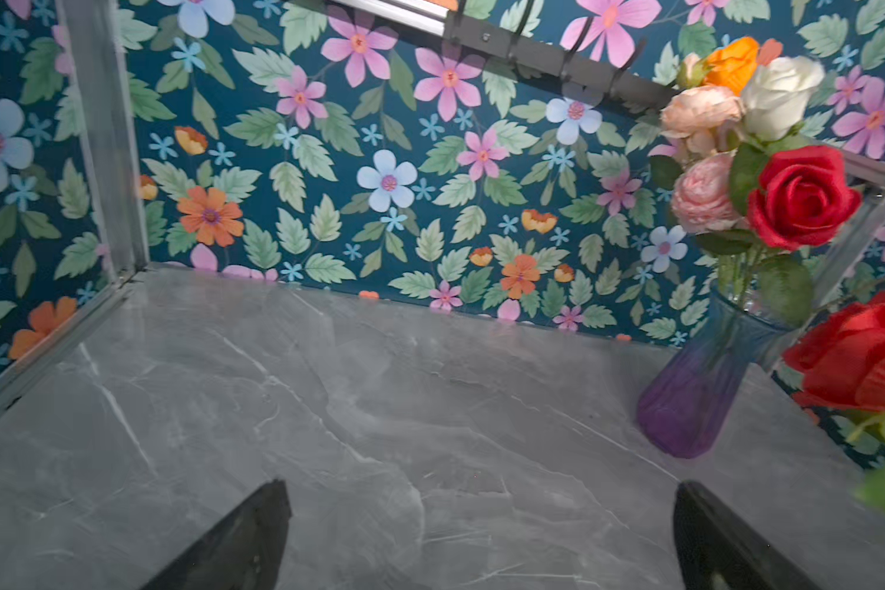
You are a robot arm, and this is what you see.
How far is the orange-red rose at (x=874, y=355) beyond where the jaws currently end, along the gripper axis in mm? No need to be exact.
117
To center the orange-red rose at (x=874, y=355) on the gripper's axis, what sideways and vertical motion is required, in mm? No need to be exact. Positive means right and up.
+223, -48
